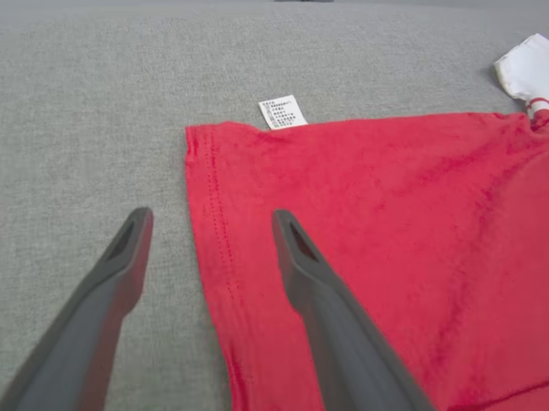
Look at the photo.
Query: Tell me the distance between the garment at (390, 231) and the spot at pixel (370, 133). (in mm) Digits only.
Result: 66
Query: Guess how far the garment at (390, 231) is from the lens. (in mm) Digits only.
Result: 185
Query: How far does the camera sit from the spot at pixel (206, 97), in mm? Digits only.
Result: 202
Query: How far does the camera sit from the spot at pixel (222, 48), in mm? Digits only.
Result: 229
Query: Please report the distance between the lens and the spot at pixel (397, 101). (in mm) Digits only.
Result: 237
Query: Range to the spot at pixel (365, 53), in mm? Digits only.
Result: 258
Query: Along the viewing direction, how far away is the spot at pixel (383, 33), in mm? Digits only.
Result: 278
